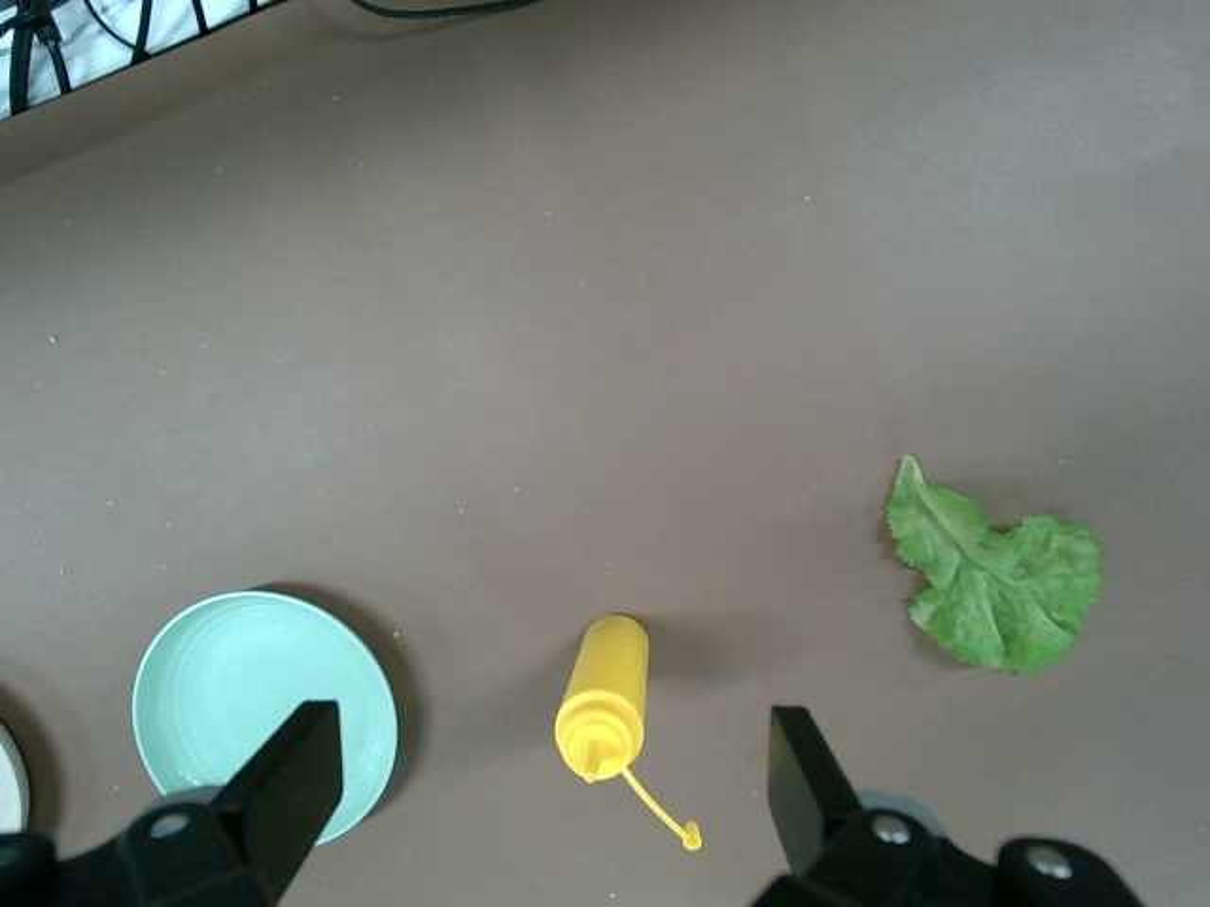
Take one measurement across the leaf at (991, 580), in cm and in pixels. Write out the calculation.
Real span ≈ 13.5 cm
Edge pixels: (899, 543), (1085, 618)
Span in the image = √((1085 - 899)² + (618 - 543)²) = 201 px
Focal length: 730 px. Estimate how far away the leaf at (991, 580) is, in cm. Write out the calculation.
Depth = focal length × real span / span in the image = 730 × 13.5 / 201 = 49.0 cm
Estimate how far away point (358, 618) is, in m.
0.537
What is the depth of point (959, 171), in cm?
47.0
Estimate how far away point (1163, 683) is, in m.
0.497
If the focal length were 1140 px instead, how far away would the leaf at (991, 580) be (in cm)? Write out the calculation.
Depth = focal length × real span / span in the image = 1140 × 13.5 / 201 = 76.6 cm
